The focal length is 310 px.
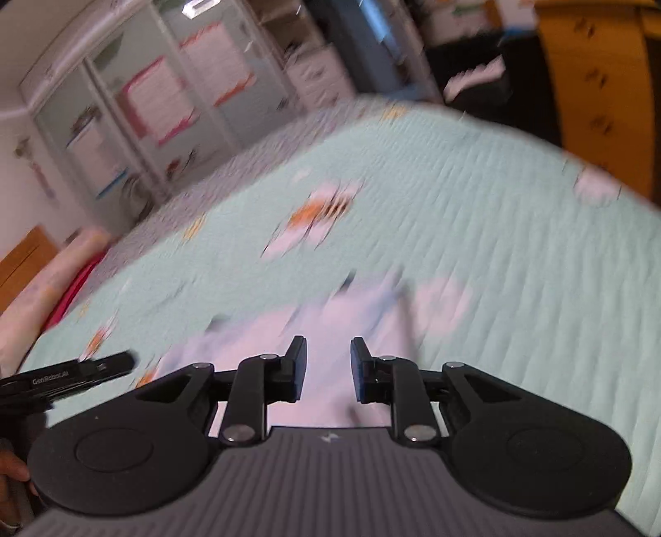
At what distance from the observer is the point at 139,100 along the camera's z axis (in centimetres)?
177.9

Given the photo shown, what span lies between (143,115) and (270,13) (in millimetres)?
1298

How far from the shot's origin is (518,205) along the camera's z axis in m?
0.23

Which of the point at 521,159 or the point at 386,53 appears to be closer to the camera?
the point at 521,159

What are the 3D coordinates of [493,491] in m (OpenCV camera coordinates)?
(0.027, 0.037, 0.037)

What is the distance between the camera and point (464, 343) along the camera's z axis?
169 millimetres

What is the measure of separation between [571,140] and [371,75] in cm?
223.7

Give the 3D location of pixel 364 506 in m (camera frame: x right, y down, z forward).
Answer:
(0.005, 0.038, 0.039)

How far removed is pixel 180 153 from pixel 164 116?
346 millimetres

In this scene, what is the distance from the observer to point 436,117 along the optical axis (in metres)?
0.49

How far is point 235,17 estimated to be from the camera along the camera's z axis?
161.7cm

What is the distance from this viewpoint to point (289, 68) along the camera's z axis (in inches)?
75.00

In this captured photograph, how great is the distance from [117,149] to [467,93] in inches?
99.06

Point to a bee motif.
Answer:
[317, 214]

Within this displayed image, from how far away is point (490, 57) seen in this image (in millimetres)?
1131

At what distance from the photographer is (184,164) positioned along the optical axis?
216.1cm

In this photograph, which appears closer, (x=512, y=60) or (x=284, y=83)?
(x=512, y=60)

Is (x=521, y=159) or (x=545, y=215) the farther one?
(x=521, y=159)
